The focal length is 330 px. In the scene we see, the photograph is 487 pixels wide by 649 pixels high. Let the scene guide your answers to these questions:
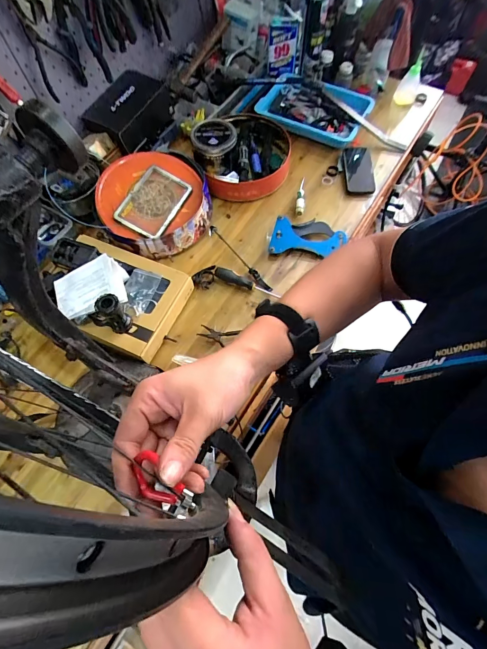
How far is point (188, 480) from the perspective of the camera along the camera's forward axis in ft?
0.768

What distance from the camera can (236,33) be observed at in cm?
107.4

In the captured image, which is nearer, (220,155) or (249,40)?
(220,155)

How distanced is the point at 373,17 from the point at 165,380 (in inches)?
58.29

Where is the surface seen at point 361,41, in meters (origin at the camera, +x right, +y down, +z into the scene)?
(0.414, -0.992, 1.177)

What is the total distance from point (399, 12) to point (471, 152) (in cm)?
111.2

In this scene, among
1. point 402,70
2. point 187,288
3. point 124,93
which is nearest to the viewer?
point 187,288

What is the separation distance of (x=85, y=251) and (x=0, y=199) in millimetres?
565

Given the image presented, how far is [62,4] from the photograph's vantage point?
0.700 m

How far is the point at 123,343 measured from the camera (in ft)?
2.312

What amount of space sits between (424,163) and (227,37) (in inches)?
48.11

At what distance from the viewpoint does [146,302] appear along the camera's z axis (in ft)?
2.455

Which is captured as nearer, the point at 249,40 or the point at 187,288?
the point at 187,288

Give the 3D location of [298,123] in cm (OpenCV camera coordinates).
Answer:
(16.9, -62.4, 103.4)

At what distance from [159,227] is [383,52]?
1.062 metres

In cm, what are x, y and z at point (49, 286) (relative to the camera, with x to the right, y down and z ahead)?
(-45.5, -8.9, 76.8)

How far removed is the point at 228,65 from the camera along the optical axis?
45.01 inches

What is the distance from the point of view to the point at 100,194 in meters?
0.828

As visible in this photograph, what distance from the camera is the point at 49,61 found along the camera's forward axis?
2.500 ft

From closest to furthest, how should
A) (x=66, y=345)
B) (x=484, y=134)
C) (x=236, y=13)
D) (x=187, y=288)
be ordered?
(x=66, y=345)
(x=187, y=288)
(x=236, y=13)
(x=484, y=134)

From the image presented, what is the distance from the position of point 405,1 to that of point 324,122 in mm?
428

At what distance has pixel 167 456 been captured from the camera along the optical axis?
0.218m

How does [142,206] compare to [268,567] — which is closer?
[268,567]
